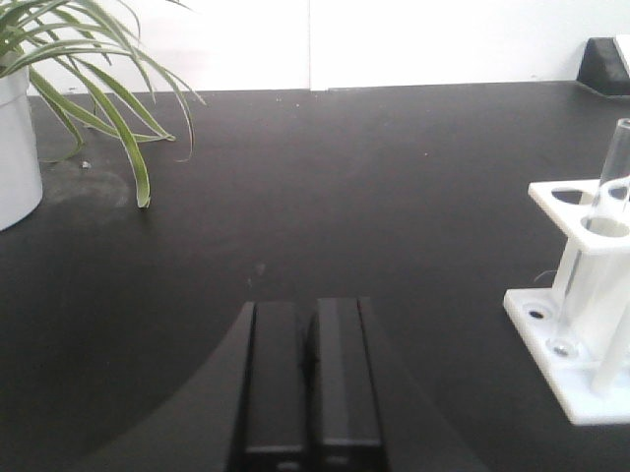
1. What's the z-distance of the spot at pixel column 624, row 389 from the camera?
Approx. 27.5cm.
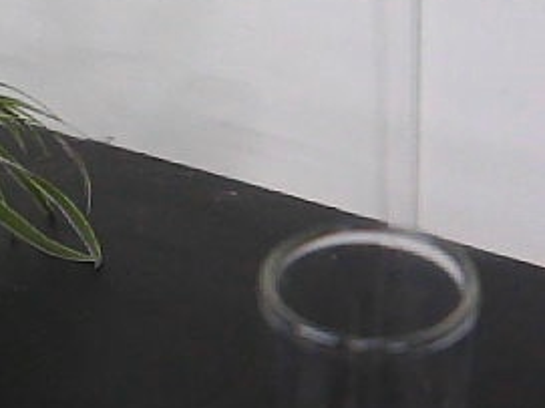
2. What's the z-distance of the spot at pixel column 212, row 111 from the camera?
Approx. 105.0cm.
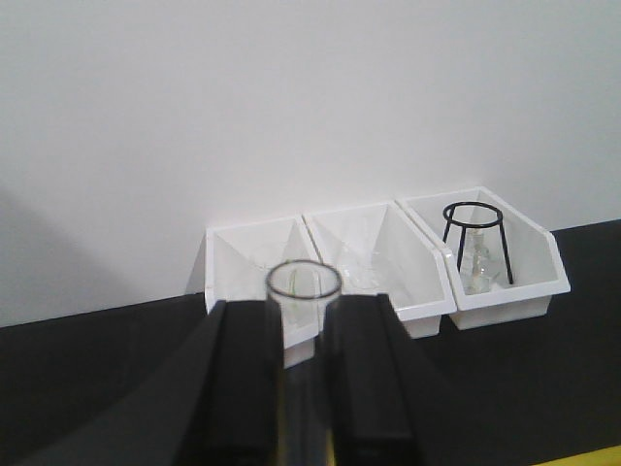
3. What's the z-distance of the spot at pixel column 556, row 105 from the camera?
Approx. 78.5cm.
